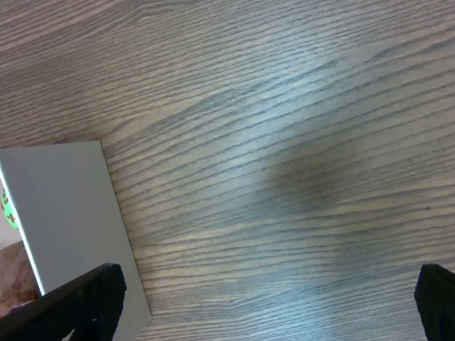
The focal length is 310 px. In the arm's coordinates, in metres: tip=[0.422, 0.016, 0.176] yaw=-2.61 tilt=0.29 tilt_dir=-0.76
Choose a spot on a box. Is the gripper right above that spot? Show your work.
Box: pixel (52, 176)
Where the gripper would land: (283, 178)
Offset right in the image ≈ -0.169 m
Offset up in the image ≈ 0.009 m
Image right, in the arm's axes = (cos(yaw), sin(yaw)) = (cos(-2.61), sin(-2.61)) = (-0.862, -0.507)
Image up, in the arm's axes = (-sin(yaw), cos(yaw)) = (0.507, -0.862)
Move = offset right × image right + offset up × image up = -0.169 × (-0.862, -0.507) + 0.009 × (0.507, -0.862) = (0.150, 0.078) m
Goal = tip + move = (0.422, 0.016) + (0.150, 0.078) = (0.572, 0.094) m
Length of the move = √(0.150² + 0.078²) = 0.169 m
Lined up (within 0.02 m)? 0.169 ≥ 0.02, so no
